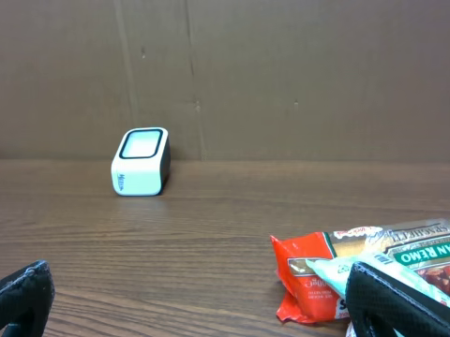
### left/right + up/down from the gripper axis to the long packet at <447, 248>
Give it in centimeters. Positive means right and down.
(23.8, 12.0)

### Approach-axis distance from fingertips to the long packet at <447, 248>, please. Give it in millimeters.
160

